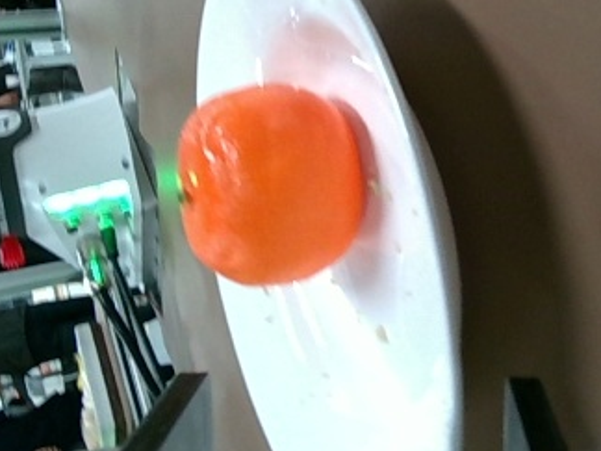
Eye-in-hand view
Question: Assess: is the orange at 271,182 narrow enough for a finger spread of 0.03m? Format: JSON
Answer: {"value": false}

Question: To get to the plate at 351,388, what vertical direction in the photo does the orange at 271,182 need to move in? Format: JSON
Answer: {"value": "down"}

